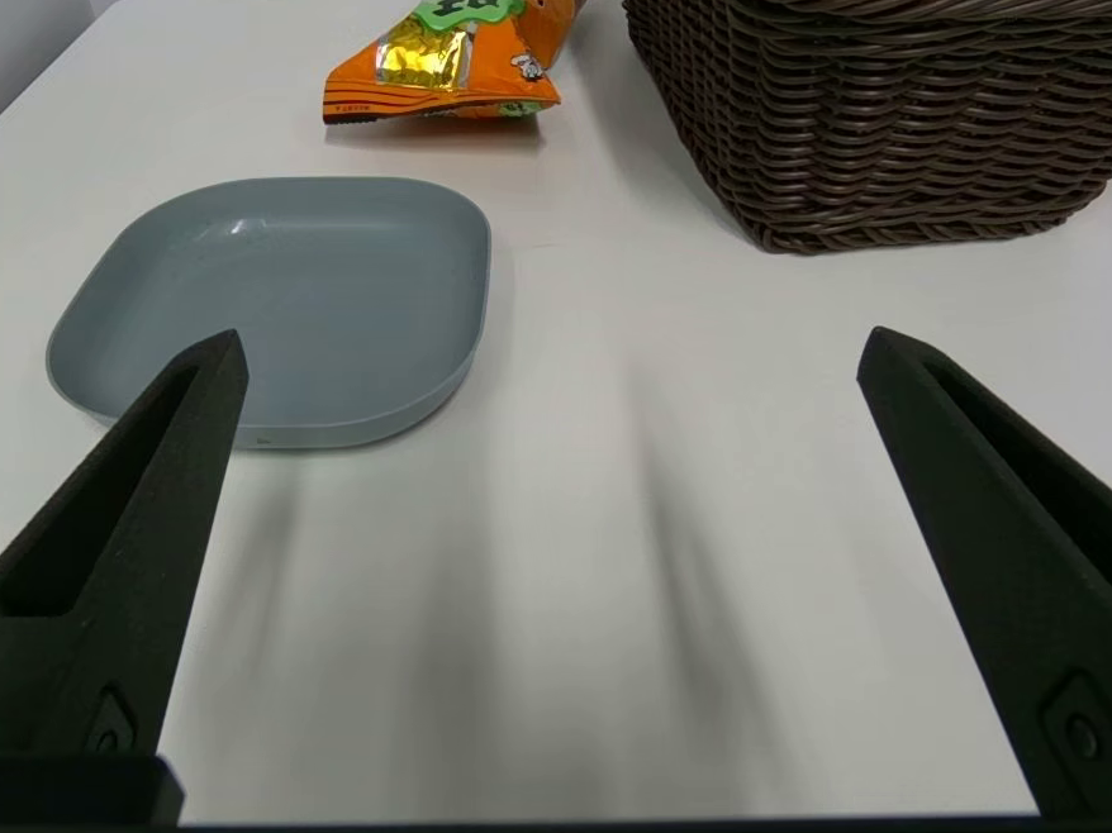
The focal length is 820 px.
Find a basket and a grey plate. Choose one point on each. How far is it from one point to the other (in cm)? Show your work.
Basket: pixel (921, 75), depth: about 26.2 cm
Grey plate: pixel (334, 265), depth: about 31.6 cm
Offset in the image plane: about 20.7 cm
Depth offset = 31.6 - 26.2 = 5.4 cm
Total distance = sqrt(offset in the image plane^2 + depth offset^2) = sqrt(20.7^2 + 5.4^2) = 21.4 cm
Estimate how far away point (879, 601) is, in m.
0.20
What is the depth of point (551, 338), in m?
0.28
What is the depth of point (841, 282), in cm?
30.6
